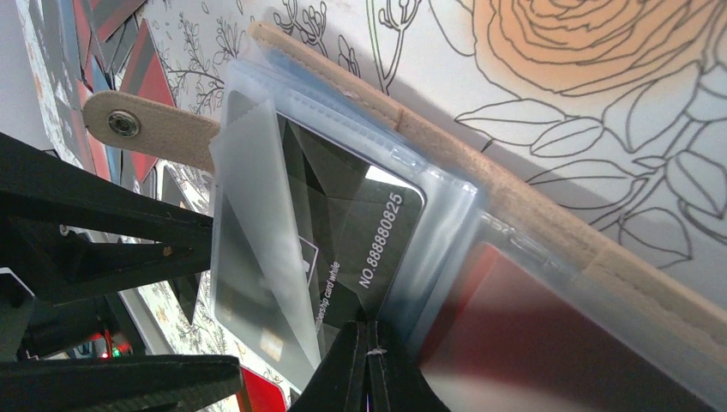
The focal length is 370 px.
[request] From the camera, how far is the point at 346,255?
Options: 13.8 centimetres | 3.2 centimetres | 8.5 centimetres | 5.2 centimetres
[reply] 8.5 centimetres
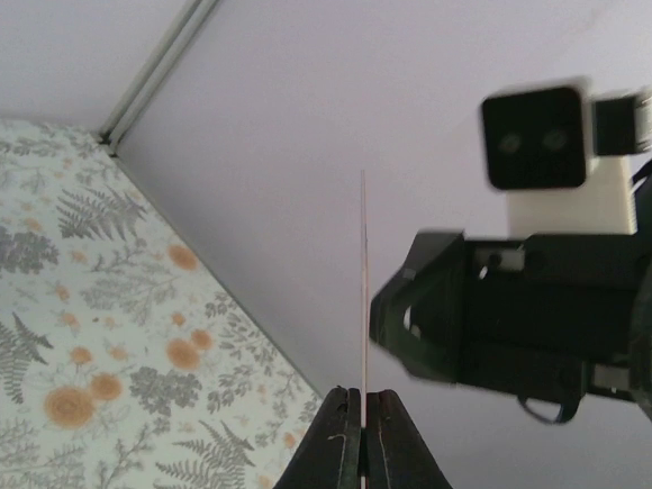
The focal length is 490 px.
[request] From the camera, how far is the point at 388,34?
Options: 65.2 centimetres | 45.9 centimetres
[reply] 65.2 centimetres
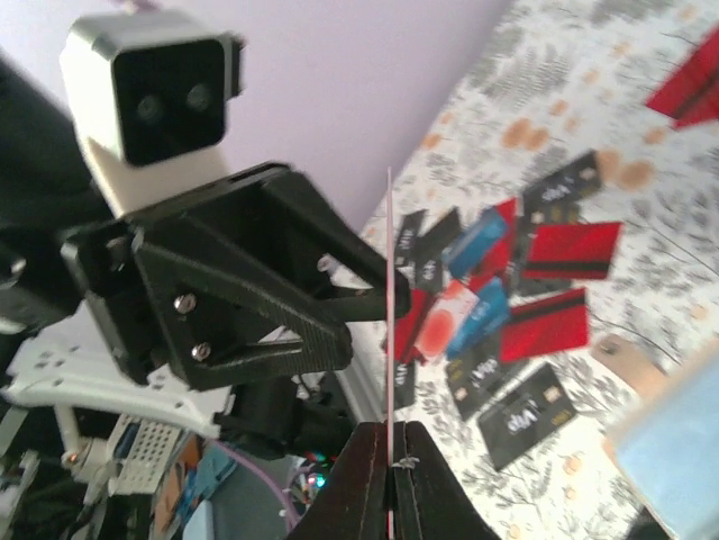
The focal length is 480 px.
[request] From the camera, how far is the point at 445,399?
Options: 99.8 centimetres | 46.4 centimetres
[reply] 46.4 centimetres
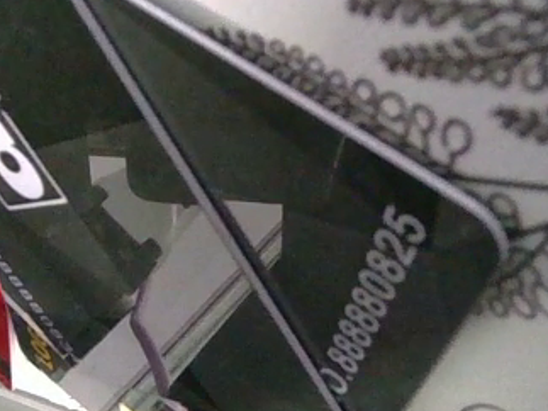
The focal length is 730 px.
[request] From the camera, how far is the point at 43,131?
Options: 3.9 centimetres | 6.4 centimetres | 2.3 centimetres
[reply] 6.4 centimetres
